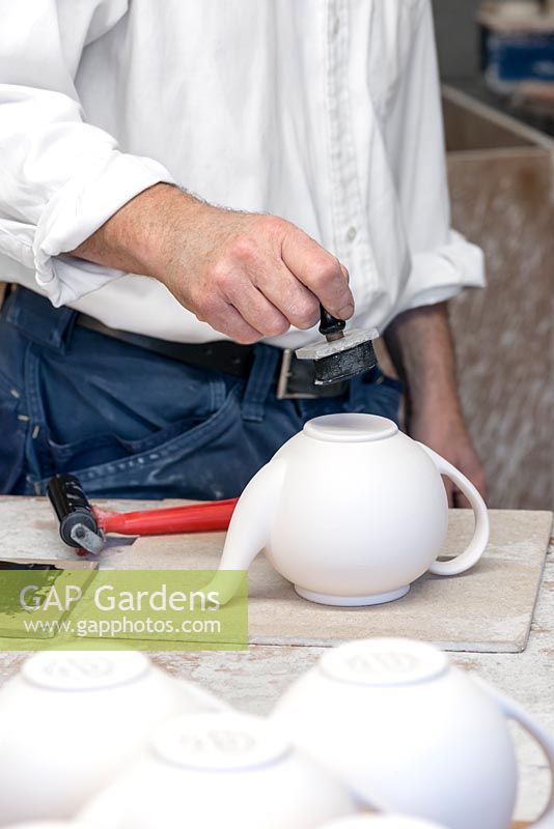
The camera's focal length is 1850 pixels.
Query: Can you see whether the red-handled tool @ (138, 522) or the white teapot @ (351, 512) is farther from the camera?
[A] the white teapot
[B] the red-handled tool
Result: [B]
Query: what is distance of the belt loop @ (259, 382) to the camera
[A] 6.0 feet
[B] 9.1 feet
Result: [A]
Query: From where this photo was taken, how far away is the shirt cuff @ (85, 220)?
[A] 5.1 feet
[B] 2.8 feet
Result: [A]
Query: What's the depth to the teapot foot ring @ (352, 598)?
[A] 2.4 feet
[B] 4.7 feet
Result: [B]
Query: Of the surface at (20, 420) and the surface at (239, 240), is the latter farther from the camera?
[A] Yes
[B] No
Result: [B]
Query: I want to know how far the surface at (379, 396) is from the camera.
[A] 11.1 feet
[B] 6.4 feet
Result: [B]
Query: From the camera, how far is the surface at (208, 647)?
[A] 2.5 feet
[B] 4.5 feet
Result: [B]
